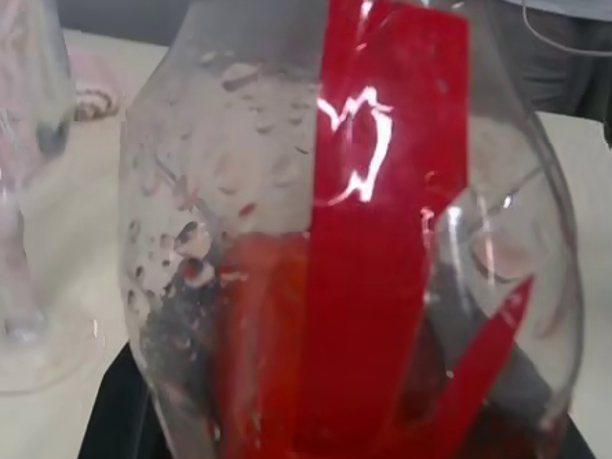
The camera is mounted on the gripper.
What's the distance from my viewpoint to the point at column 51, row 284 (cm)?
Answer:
Approx. 29.8 centimetres.
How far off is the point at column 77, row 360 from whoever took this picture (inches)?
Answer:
Approx. 10.1 inches.
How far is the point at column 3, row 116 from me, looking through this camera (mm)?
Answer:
Approx. 183 millimetres.
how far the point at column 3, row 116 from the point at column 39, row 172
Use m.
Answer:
Approx. 0.029 metres.
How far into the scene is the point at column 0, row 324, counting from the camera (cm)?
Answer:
Approx. 26.9 centimetres.
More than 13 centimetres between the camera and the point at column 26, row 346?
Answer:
Yep.
